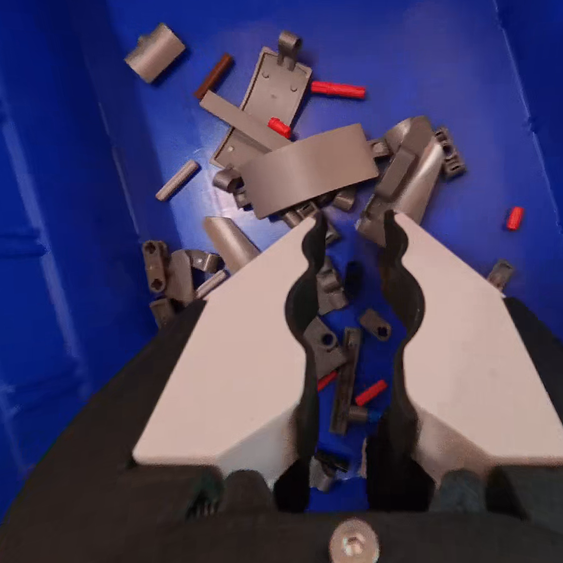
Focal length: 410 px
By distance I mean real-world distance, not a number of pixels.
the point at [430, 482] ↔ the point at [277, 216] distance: 13.0 cm
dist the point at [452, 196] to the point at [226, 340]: 12.8 cm
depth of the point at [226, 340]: 8.7 cm
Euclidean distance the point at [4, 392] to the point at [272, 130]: 12.7 cm
